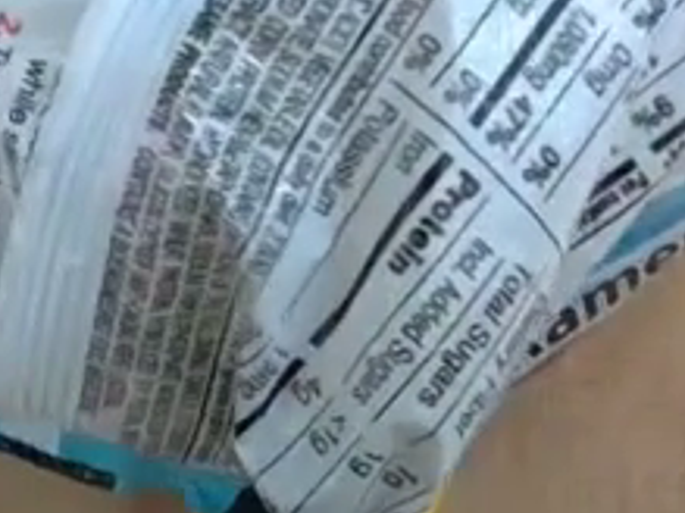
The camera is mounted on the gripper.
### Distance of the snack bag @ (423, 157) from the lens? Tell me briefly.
Looks like 0.087 m.

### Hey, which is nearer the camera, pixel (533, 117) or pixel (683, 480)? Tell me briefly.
Pixel (533, 117) is closer to the camera.

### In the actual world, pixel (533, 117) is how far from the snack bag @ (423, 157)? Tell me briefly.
0.010 m or so.

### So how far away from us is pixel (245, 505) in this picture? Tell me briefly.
About 0.097 m.

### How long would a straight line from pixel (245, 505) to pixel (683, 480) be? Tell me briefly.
Close to 0.052 m.

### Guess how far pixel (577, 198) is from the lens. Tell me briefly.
About 0.090 m.

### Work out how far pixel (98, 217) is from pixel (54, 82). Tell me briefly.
I get 0.012 m.

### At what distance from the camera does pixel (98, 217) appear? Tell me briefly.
About 0.089 m from the camera.

